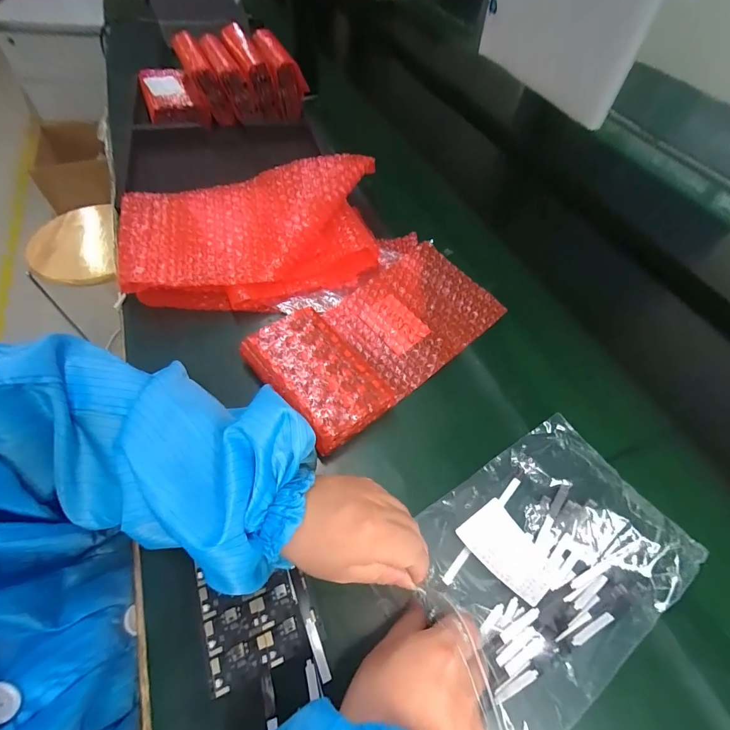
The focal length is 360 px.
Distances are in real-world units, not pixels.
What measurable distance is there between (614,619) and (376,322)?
1.076 feet

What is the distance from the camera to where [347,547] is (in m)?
0.211

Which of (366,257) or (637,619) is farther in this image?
(366,257)

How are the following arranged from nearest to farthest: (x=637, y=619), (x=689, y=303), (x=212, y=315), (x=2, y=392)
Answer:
(x=2, y=392) → (x=637, y=619) → (x=212, y=315) → (x=689, y=303)

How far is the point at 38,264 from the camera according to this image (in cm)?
94.5

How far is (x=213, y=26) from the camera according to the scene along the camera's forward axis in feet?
2.508

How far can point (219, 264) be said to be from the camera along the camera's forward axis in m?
0.410

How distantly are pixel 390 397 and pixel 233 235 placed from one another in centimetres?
27.1

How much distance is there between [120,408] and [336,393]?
0.554 feet

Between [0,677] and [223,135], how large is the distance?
682 millimetres

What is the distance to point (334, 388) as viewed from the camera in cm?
33.7

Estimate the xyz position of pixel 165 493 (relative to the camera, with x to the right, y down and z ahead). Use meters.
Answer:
(-0.105, 0.068, 0.189)

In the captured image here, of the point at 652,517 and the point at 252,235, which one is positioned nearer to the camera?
the point at 652,517

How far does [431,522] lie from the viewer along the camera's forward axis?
292 mm

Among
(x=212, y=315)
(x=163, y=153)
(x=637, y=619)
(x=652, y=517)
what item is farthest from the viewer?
(x=163, y=153)

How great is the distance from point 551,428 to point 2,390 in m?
0.396

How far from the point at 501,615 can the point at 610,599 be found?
8.7cm

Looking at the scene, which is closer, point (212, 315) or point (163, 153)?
point (212, 315)

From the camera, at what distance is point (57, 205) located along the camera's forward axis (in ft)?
4.779

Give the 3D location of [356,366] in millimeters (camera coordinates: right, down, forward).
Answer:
(-8, 1, 354)

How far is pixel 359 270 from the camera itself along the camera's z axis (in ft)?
1.491

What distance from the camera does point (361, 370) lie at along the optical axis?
13.81 inches

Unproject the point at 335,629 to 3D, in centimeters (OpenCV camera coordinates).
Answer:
(-2.0, 18.8, 25.2)
